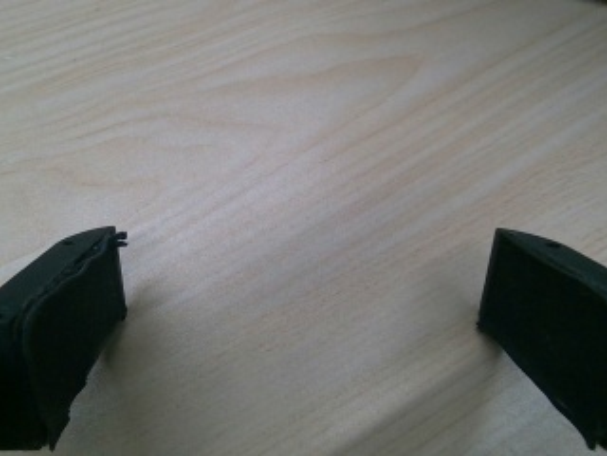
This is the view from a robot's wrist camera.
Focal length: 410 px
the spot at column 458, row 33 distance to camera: 154 millimetres.
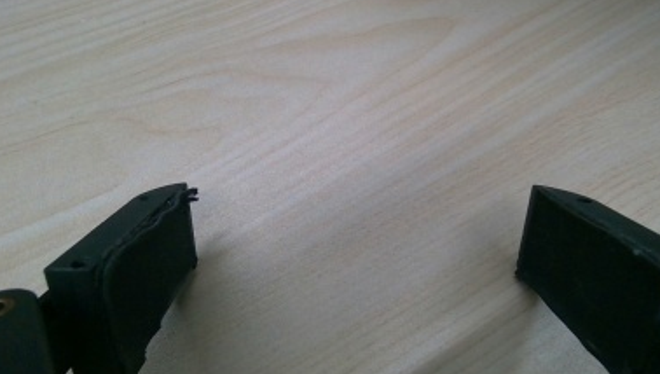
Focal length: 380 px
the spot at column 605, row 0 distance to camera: 152 millimetres.
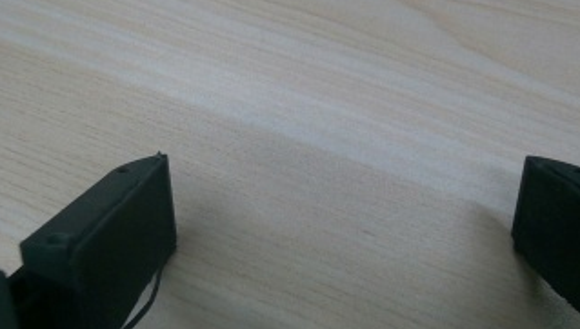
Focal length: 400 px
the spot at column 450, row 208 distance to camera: 103 millimetres.
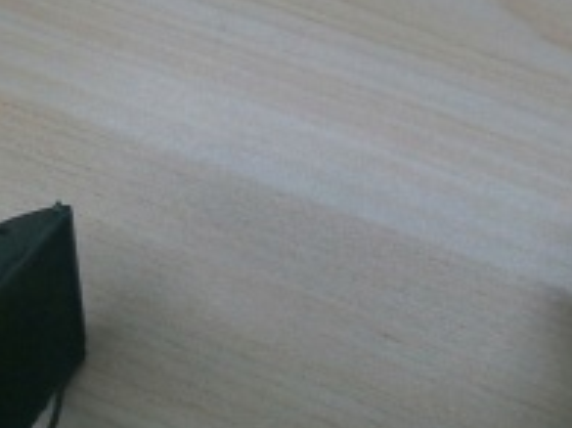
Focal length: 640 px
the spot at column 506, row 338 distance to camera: 102 millimetres.
